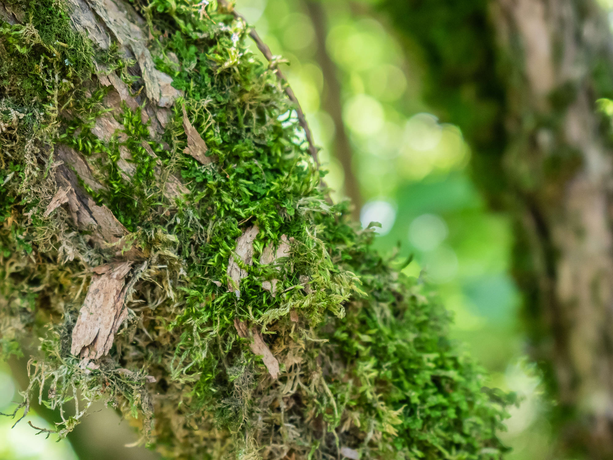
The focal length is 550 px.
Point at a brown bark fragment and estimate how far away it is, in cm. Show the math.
Pixel: (101, 311)
Edges: (84, 356), (119, 262)
Apparent span = √((119 - 84)² + (356 - 262)²) = 100 px
Physical span ≈ 3.4 cm
Depth = focal length × physical span / apparent span = 550 × 3.4 / 100 = 18.7 cm
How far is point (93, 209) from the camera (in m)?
0.185
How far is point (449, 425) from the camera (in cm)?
21.4
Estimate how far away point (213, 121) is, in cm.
19.0
